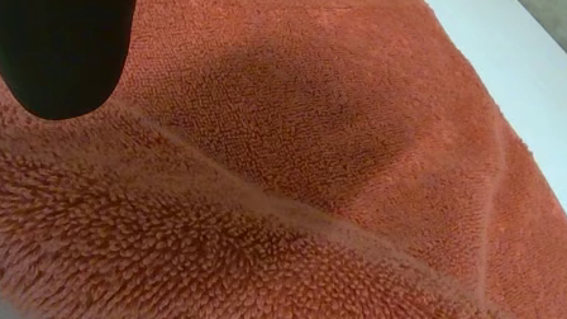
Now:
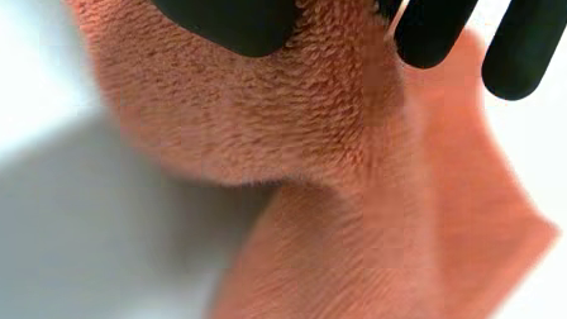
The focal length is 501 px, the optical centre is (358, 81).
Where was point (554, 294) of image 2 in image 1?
out of view
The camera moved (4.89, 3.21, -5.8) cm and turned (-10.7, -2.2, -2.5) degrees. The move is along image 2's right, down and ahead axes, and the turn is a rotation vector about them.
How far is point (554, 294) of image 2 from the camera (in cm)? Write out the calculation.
Match in image 1: out of view, so can't triangulate
Estimated depth ≈ 38.8 cm
